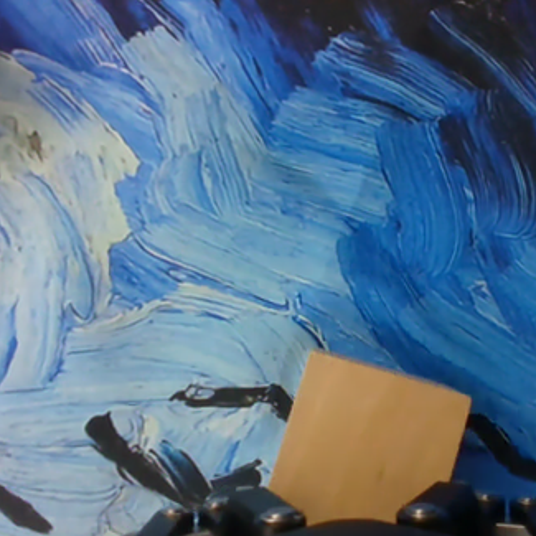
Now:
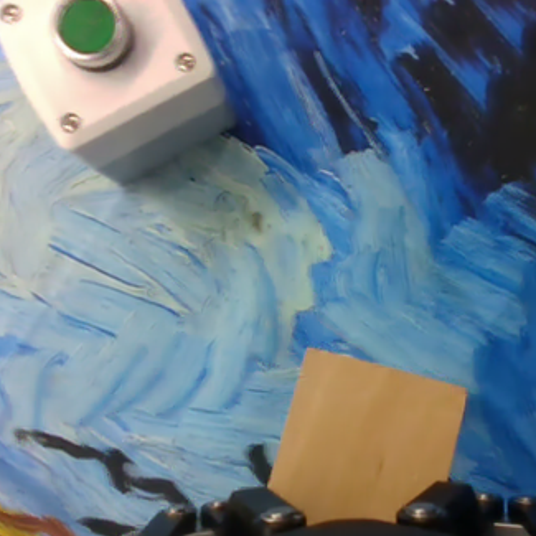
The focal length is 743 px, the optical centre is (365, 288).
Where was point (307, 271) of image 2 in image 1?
[114, 191]
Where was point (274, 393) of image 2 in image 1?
[105, 350]
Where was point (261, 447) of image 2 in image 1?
[106, 419]
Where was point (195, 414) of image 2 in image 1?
[13, 398]
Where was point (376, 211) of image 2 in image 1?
[184, 101]
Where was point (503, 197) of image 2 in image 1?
[334, 53]
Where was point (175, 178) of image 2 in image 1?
out of view
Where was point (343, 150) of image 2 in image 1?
[125, 34]
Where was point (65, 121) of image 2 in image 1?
out of view
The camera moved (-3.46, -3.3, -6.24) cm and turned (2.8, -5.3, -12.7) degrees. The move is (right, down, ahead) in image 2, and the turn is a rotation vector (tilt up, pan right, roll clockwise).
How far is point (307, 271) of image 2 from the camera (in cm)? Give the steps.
In image 1: (114, 191)
Lens distortion: small
Corrected for the turn = (114, 191) rotated by (-2.8, 5.3, 12.7) degrees = (212, 186)
Parallax in x = 212 - 307 = -95 px
Pixels from centre = 212 - 365 = -153 px
Depth = (focal length × move right - pixels from centre × move ahead) / parallax = (743 × (-3.46) - (-153) × (-6.24)) / (-95) = (-2570.78 - 954.72) / (-95) = -3525.5 / (-95) = 37.1 cm
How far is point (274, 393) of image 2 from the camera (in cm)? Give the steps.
In image 1: (105, 350)
Lens distortion: small
Corrected for the turn = (105, 350) rotated by (-2.8, 5.3, 12.7) degrees = (168, 334)
Parallax in x = 168 - 274 = -106 px
Pixels from centre = 168 - 365 = -197 px
Depth = (focal length × move right - pixels from centre × move ahead) / parallax = (743 × (-3.46) - (-197) × (-6.24)) / (-106) = (-2570.78 - 1229.28) / (-106) = -3800.06 / (-106) = 35.8 cm
